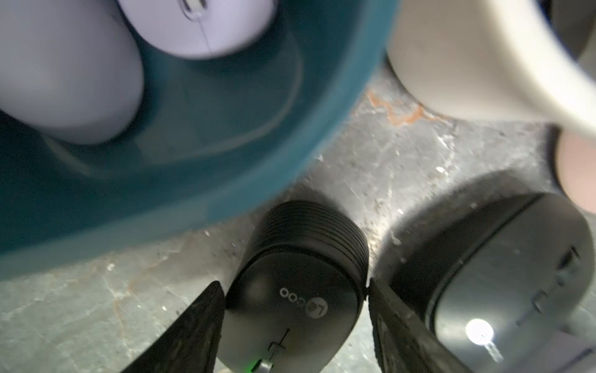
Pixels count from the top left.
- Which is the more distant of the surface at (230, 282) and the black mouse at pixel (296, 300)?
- The surface at (230, 282).
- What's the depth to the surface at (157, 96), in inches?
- Around 3.8 in.
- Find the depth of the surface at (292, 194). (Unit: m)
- Around 0.108 m.
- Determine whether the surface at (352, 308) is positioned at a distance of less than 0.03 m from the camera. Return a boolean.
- False
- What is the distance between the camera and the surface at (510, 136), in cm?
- Around 10.2 cm.
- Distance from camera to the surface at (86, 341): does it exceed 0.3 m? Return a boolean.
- False
